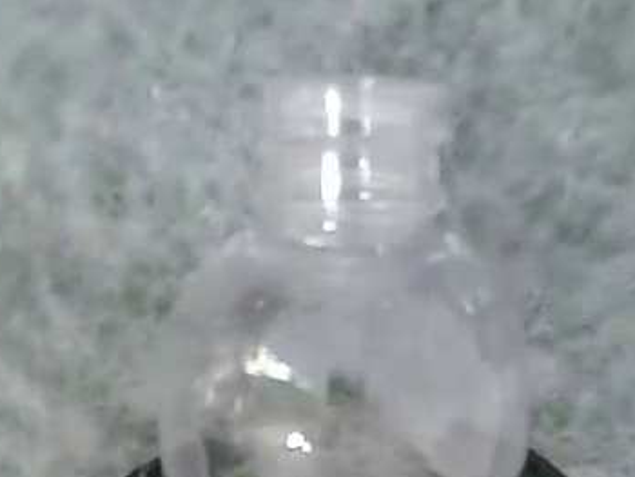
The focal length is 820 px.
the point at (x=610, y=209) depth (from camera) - 10.6 cm
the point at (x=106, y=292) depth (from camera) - 11.4 cm
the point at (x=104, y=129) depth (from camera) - 10.5 cm
